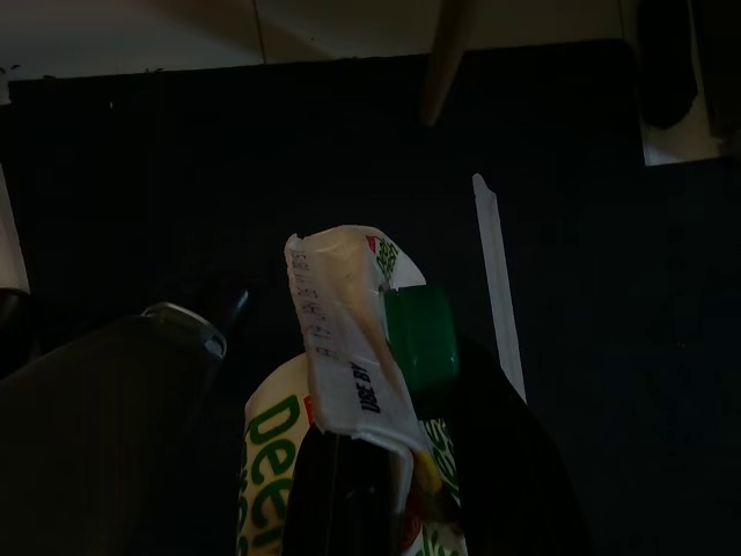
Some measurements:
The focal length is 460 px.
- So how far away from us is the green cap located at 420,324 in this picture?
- 0.08m
